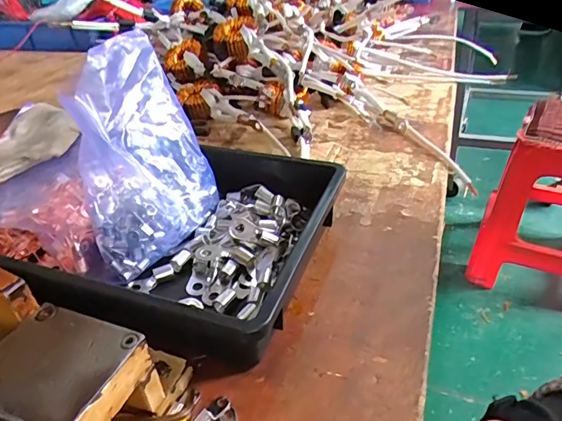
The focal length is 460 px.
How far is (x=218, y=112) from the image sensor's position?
726 millimetres

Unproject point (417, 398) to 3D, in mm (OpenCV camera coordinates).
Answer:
(100, 138, 335)

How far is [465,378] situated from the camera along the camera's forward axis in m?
1.12

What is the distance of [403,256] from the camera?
465 mm

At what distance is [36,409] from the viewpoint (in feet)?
0.82

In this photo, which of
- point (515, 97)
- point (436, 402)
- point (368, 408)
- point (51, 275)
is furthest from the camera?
point (515, 97)

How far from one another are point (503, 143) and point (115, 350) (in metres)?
1.64

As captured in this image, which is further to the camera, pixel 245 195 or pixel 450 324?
pixel 450 324

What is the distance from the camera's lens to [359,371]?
0.35 m

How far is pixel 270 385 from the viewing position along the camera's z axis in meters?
0.35

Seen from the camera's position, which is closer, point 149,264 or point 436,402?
point 149,264

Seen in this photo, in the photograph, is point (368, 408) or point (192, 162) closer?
point (368, 408)

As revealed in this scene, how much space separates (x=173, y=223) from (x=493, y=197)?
4.327 feet

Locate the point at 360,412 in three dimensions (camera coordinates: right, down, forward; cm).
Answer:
(5.7, 14.6, 32.9)

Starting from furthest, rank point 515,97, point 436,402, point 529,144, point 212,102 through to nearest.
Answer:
point 515,97
point 529,144
point 436,402
point 212,102

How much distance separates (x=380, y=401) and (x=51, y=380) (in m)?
0.22

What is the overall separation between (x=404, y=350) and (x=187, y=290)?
209 millimetres

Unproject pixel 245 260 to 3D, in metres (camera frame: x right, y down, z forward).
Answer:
(-0.035, 0.048, 0.441)

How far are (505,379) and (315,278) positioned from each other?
941 millimetres

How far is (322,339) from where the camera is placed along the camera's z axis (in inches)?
15.16

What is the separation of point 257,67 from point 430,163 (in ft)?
1.05

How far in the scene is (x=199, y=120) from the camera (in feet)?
2.36

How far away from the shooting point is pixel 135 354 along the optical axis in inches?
11.23
